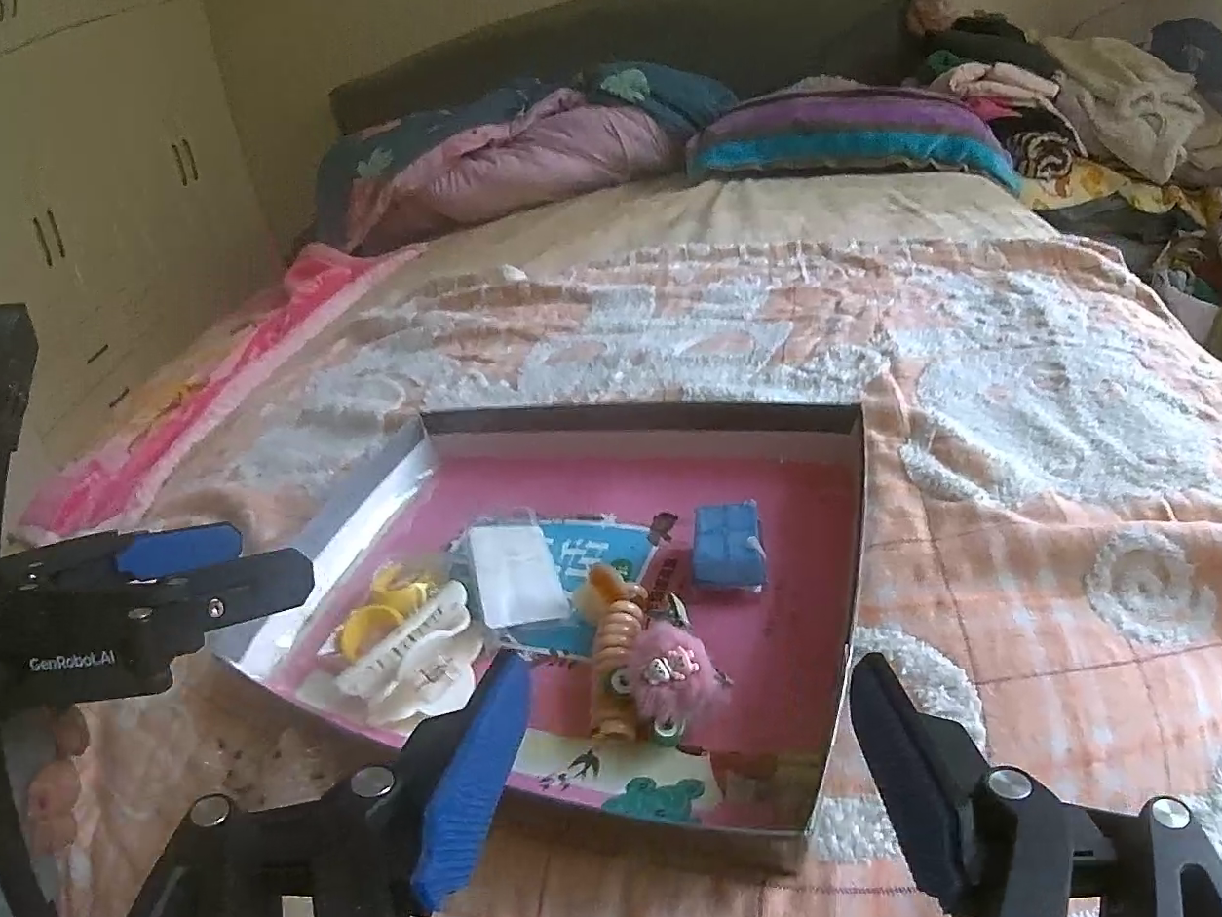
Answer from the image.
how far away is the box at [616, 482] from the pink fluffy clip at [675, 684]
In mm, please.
approx. 166 mm
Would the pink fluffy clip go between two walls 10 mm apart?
no
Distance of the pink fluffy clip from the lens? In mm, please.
approx. 201 mm
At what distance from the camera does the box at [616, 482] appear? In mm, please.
approx. 343 mm
